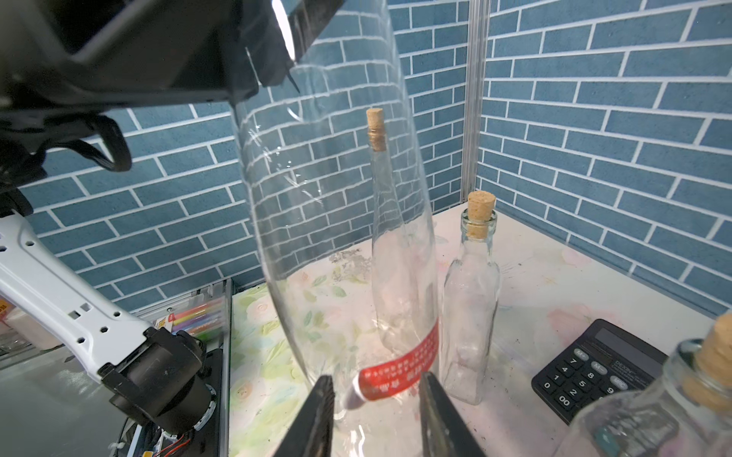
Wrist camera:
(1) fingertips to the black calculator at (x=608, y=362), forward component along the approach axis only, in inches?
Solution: 6.9 in
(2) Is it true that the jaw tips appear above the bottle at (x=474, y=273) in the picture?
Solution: no
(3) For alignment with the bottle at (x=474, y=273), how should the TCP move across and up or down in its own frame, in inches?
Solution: 4.0 in right / 2.2 in down
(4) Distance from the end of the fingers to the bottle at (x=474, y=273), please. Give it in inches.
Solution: 7.5 in
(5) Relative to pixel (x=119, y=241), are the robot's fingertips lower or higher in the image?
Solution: lower
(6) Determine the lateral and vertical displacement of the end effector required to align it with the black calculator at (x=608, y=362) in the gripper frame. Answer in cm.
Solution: 31.7 cm right / 20.4 cm down
